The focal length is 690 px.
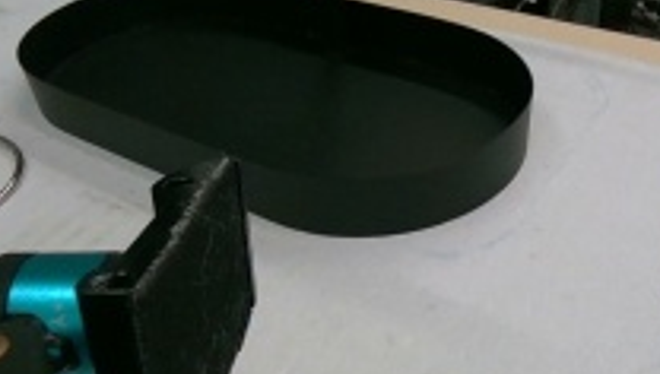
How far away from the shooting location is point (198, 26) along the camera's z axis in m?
0.476

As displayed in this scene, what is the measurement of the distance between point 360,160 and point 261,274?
0.084 m

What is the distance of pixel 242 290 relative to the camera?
11.4cm

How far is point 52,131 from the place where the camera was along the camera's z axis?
385 mm

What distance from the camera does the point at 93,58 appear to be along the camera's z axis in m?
0.450

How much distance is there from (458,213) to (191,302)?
0.688 ft

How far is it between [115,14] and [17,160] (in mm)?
148

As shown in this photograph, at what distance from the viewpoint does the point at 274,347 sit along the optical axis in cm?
24.3

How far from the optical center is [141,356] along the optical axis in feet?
0.252

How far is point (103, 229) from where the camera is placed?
30.9cm

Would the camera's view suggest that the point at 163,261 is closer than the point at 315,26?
Yes

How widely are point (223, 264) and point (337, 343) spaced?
5.71 inches

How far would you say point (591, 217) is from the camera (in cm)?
28.0

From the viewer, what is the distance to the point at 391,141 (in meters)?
0.342

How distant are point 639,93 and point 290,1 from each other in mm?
216

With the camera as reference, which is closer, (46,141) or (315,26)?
(46,141)

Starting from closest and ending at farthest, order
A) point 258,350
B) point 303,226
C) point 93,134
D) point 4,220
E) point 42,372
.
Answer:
1. point 42,372
2. point 258,350
3. point 303,226
4. point 4,220
5. point 93,134

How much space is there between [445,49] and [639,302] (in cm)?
19.4

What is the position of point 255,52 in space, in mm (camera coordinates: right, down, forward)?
(-43, -81, 435)

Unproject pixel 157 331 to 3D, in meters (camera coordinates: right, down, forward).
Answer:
(-0.019, 0.017, 0.080)

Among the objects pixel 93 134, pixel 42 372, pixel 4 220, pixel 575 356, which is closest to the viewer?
pixel 42 372

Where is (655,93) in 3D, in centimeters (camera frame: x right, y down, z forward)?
(17.4, -5.0, 35.5)
